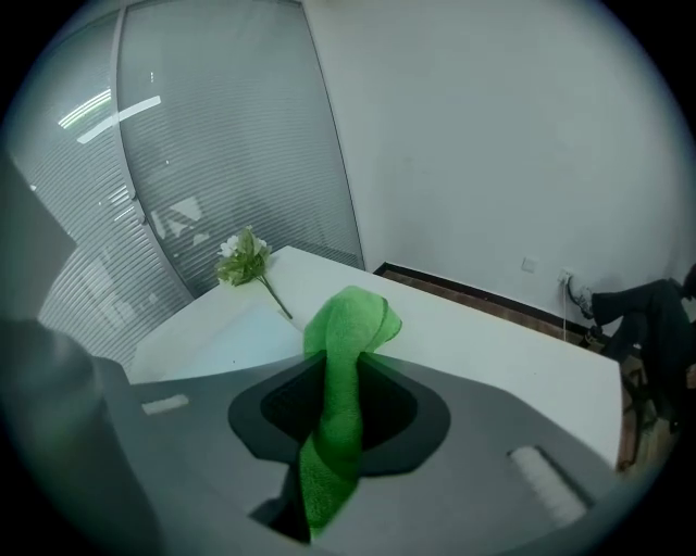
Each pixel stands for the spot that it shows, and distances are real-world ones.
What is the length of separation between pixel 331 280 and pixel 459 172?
90.5cm

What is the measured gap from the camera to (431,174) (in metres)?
0.78

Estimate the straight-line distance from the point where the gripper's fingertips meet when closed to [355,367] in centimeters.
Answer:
1.8

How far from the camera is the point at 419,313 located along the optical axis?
21.3cm

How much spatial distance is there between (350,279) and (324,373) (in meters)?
0.23

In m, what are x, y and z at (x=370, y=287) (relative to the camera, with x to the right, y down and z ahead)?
(0.041, 0.024, 0.284)

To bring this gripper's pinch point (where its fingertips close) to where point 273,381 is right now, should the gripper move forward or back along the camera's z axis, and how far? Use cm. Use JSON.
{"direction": "back", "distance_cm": 4.3}

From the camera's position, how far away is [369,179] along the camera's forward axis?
970 millimetres

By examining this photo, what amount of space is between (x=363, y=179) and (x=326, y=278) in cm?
91.0

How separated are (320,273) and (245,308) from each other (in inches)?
7.07

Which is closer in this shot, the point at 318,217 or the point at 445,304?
the point at 445,304

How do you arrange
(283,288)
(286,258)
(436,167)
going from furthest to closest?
(436,167) → (286,258) → (283,288)

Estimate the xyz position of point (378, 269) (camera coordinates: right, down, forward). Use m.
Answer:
(0.272, -0.031, 1.371)

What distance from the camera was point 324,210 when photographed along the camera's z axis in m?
0.96

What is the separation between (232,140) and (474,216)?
4.164 feet

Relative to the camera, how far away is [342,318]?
0.348 ft

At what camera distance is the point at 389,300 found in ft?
0.81

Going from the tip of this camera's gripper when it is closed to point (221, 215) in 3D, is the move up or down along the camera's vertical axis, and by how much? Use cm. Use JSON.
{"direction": "up", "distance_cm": 30.5}

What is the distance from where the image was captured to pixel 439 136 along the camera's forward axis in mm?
635

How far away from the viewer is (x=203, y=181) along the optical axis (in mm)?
498

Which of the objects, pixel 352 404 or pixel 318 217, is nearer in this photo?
pixel 352 404

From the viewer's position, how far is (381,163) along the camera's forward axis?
2.896 feet

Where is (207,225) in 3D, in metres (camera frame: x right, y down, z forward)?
(-0.593, -0.206, 0.561)

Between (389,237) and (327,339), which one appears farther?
(389,237)

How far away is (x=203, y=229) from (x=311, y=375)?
0.79 m

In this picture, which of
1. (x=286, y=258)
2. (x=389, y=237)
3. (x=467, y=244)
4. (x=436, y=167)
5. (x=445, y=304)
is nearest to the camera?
(x=445, y=304)

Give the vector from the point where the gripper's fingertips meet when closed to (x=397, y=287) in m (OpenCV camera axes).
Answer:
(0.091, -0.030, 0.160)
